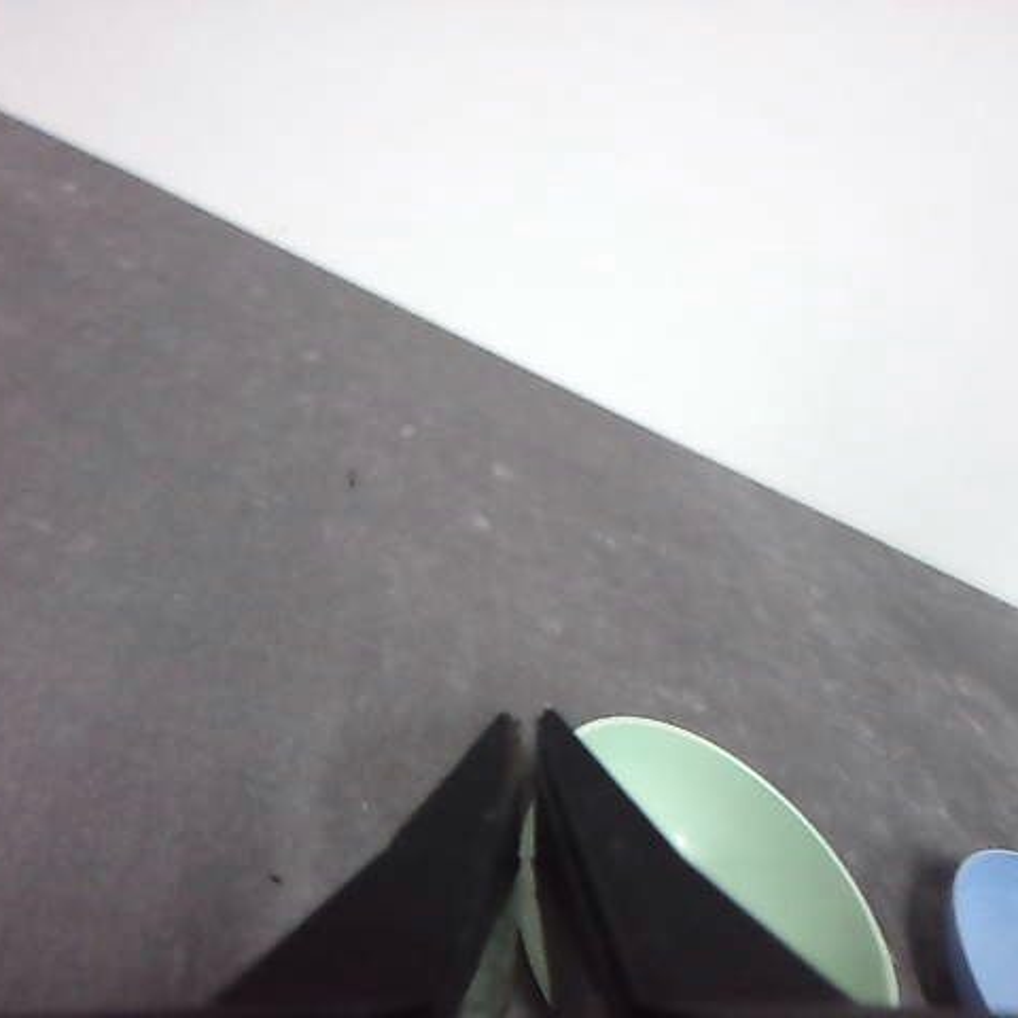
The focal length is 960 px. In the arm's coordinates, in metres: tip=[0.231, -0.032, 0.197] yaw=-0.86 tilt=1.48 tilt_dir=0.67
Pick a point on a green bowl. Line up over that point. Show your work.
Green bowl: at (747, 868)
Where the gripper would land: below the picture
Offset right in the picture: about 0.166 m
Offset up in the picture: about 0.170 m
Picture right, in the arm's axes = (cos(yaw), sin(yaw)) = (cos(-0.86), sin(-0.86)) = (0.652, -0.758)
Picture up, in the arm's axes = (-sin(yaw), cos(yaw)) = (0.758, 0.652)
Move = offset right * picture right + offset up * picture up = 0.166 * (0.652, -0.758) + 0.170 * (0.758, 0.652) = (0.237, -0.015) m
Goal = tip + move = (0.231, -0.032) + (0.237, -0.015) = (0.468, -0.047) m
Length of the move = sqrt(0.237^2 + (-0.015)^2) = 0.237 m
Lined up already (within 0.02 m)? 0.237 >= 0.02, so no
